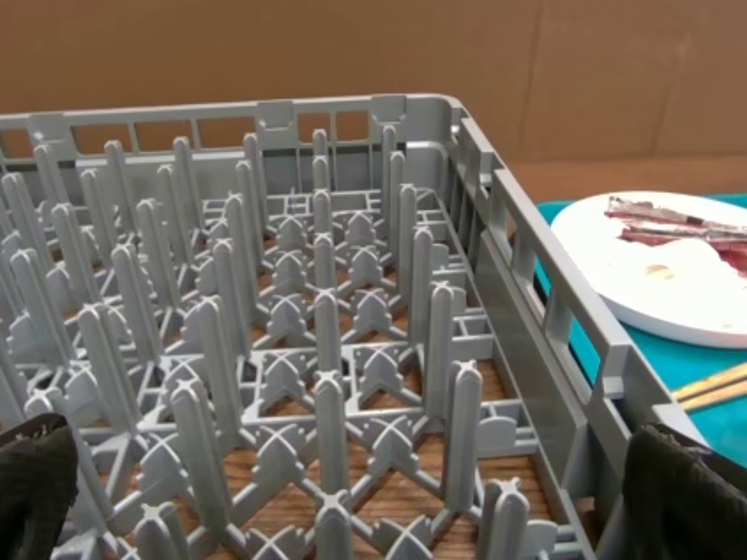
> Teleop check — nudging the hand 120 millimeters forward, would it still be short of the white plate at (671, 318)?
Yes
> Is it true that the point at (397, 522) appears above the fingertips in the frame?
No
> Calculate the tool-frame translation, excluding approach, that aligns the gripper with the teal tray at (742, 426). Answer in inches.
right: 8.0, down: 5.6
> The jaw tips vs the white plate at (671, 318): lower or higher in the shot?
Lower
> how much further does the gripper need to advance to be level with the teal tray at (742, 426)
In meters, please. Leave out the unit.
0.153
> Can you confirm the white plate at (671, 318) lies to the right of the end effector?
Yes
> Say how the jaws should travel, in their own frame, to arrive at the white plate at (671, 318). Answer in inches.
right: 7.5, down: 4.7, forward: 8.6
